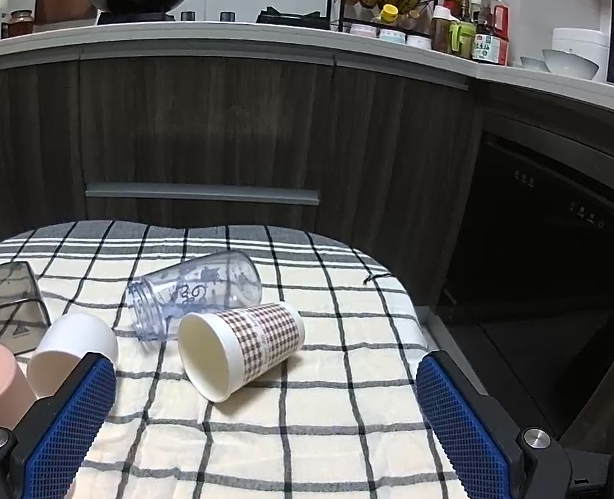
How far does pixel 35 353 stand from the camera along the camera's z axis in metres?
0.22

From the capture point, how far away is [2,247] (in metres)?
0.45

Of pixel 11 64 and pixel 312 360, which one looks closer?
pixel 312 360

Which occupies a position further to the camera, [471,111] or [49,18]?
[49,18]

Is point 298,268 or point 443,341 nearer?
point 298,268

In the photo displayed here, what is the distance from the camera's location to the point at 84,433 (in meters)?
0.08

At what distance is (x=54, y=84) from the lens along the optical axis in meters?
0.72

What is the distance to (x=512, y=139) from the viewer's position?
2.563ft

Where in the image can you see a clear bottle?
(196, 294)

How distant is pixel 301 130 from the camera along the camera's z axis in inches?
34.92

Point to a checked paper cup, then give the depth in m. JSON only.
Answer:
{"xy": [241, 348], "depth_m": 0.281}

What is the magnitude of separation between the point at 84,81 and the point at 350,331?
80.4 cm

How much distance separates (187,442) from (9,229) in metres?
0.97

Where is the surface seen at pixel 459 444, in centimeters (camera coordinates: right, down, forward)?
(3.9, 4.8, 8.3)

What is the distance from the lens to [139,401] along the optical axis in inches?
10.94

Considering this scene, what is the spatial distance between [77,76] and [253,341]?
80.6 centimetres

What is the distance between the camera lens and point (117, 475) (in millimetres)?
210

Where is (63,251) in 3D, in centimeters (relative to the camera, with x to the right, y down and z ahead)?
(-33.5, 0.3, 46.7)

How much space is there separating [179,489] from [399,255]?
93.5 centimetres
